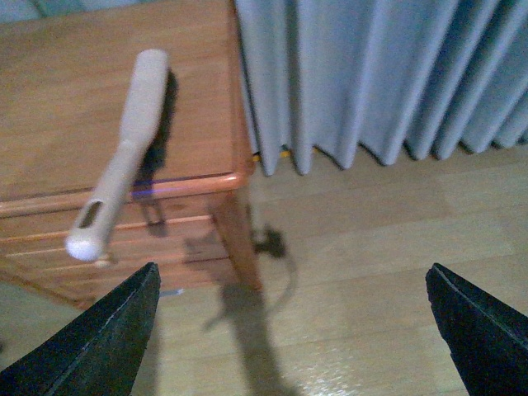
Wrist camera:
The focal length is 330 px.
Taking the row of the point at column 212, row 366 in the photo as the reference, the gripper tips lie above it.
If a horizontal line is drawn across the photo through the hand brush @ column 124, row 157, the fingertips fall below it.
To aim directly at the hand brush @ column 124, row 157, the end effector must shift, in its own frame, down.
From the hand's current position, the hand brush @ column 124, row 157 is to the left.
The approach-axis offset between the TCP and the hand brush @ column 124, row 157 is 19.0 cm.
